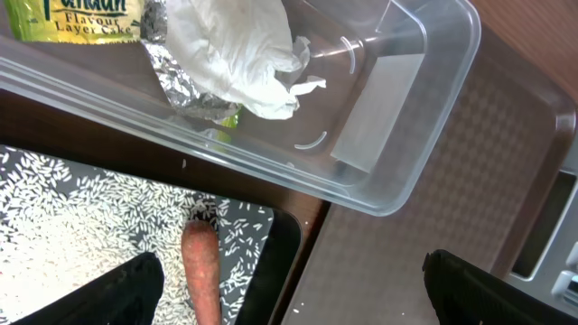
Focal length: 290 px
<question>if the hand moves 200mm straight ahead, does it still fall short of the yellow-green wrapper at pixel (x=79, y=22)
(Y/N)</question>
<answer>N</answer>
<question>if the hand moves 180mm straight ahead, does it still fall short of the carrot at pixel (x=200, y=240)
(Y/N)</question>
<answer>N</answer>
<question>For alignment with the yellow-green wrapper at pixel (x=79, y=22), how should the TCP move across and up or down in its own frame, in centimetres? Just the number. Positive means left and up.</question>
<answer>(12.3, 7.2)</answer>
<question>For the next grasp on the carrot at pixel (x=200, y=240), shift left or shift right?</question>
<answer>left</answer>
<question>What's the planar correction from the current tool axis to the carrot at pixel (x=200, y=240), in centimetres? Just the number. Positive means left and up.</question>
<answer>(6.5, -7.1)</answer>
